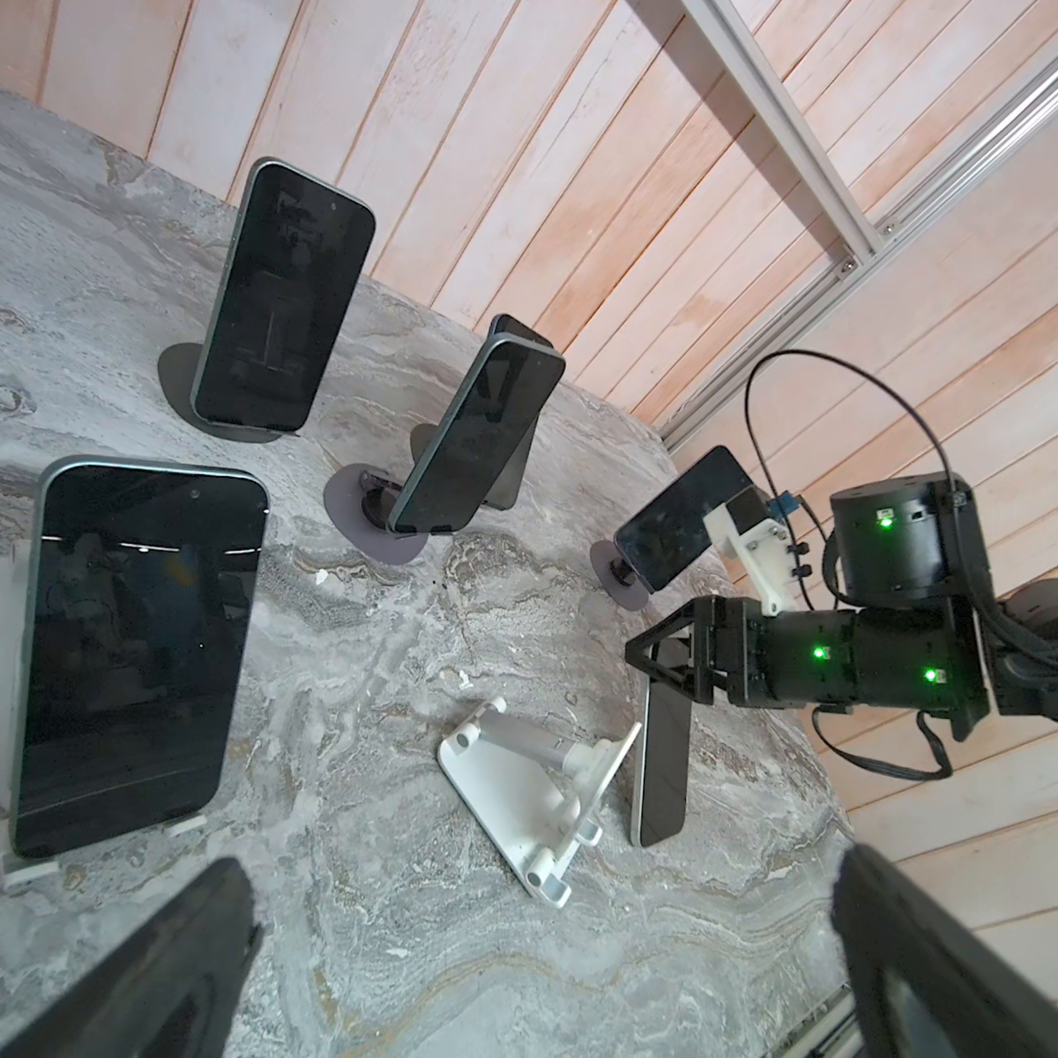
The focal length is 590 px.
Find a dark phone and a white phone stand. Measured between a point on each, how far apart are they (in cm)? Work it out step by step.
Dark phone: pixel (661, 538), depth ~ 58.8 cm
White phone stand: pixel (497, 755), depth ~ 39.2 cm
Difference across the image ~ 20.1 cm
Depth difference = 58.8 - 39.2 = 19.6 cm
Total distance = sqrt(difference across the image**2 + depth difference**2) = sqrt(20.1**2 + 19.6**2) = 28.1 cm
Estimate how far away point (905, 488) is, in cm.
32.0
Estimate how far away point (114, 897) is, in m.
0.239
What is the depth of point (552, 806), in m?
0.399
